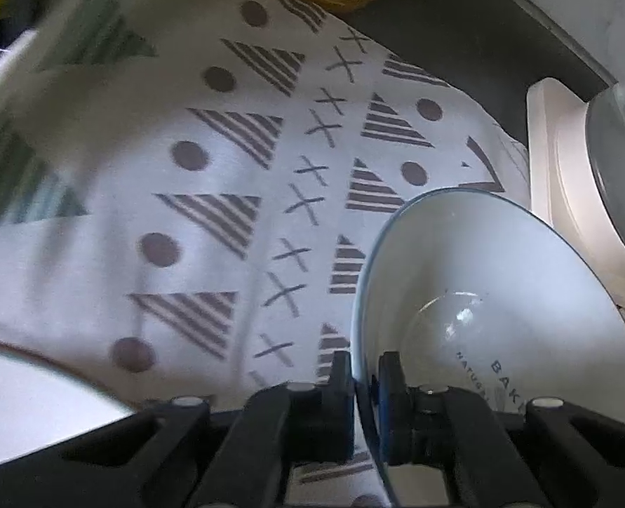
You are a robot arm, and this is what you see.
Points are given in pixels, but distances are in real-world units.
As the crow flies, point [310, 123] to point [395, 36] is 10 centimeters.
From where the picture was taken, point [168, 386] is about 21 centimeters away.
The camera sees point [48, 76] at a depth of 20 centimeters.
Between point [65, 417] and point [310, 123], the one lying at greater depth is point [310, 123].
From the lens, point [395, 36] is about 32 centimeters away.
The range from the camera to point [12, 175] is 19 centimeters.
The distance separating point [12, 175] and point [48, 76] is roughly 4 centimeters.
